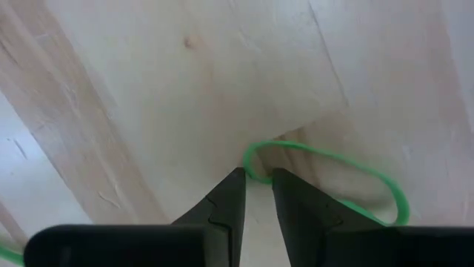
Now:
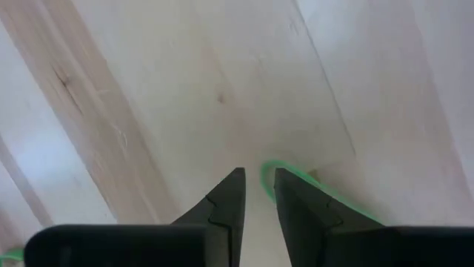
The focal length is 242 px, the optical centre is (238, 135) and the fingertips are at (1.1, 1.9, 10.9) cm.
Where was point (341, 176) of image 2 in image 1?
[330, 135]
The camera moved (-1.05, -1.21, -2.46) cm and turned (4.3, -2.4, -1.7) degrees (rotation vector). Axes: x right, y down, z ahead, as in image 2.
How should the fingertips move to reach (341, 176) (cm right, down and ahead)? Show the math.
In image 1: (330, 135)
Lens distortion: small
Corrected for the turn = (330, 135) rotated by (-4.3, 2.4, 1.7) degrees = (342, 156)
Shift in y = 156 − 176 = -20 px
Pixels from centre = 156 − 135 = 21 px
Depth = (focal length × move down − pixels from centre × move ahead) / shift = (242 × (-1.21) − 21 × (-2.46)) / (-20) = (-292.82 − (-51.66)) / (-20) = -241.16 / (-20) = 12.1 cm
Right of the camera = (x − centre x) × depth / focal length = (341 − 238) × 12.1 / 242 = 5.1 cm
Down from the camera = (y − centre y) × depth / focal length = (176 − 135) × 12.1 / 242 = 2.0 cm
From the fingertips = (right, down, depth) − fingertips = (5.1, 2.0, 12.1) − (1.1, 1.9, 10.9) = (4.0, 0.1, 1.2) cm
Between the fingers? maybe
